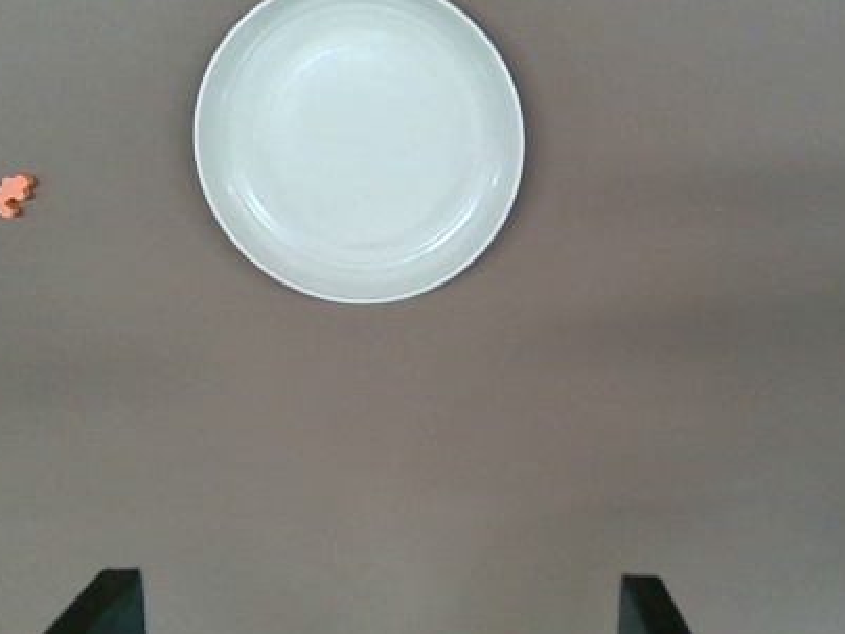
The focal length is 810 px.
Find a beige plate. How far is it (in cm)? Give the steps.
Position in the image: (358, 141)
Edge pixels: (193, 139), (526, 139)
Size in pixels = 526 − 193 = 333 px
True size ≈ 20.0 cm
Depth = focal length × true size / size in pixels = 810 × 20.0 / 333 = 48.6 cm
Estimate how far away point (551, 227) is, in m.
0.530
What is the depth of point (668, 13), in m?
0.487
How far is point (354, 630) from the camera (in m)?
0.639
